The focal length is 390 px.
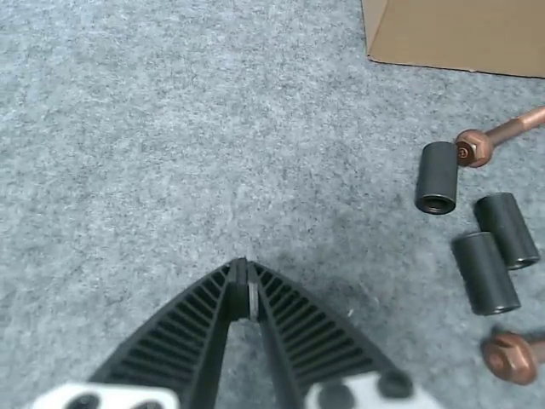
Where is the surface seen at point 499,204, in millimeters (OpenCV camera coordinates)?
(104, 1, 172)

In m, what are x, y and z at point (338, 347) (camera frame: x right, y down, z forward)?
(0.017, 0.033, 0.089)

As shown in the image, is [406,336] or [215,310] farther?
[406,336]

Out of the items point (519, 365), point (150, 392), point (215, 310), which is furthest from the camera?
point (519, 365)

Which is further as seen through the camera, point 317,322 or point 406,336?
point 406,336

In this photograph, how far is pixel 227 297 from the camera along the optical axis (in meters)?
0.115

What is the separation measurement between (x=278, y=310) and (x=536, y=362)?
11.3cm

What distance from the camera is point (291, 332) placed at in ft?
0.309

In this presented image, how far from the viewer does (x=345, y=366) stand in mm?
83

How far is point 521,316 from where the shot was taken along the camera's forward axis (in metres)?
0.169

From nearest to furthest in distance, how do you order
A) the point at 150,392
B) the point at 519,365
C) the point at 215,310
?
1. the point at 150,392
2. the point at 215,310
3. the point at 519,365

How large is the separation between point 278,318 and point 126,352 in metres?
0.037

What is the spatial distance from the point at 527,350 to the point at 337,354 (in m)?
0.105

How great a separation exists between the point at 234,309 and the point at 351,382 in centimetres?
5.2

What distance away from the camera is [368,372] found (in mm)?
82

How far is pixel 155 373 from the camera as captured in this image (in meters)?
0.080

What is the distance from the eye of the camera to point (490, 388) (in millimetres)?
161

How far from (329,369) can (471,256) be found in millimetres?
111

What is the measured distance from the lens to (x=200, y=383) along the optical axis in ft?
0.275

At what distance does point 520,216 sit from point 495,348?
0.059m

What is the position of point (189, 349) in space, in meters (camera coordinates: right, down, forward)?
(-0.017, 0.034, 0.089)

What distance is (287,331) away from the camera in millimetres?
96

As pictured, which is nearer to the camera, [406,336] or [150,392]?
[150,392]
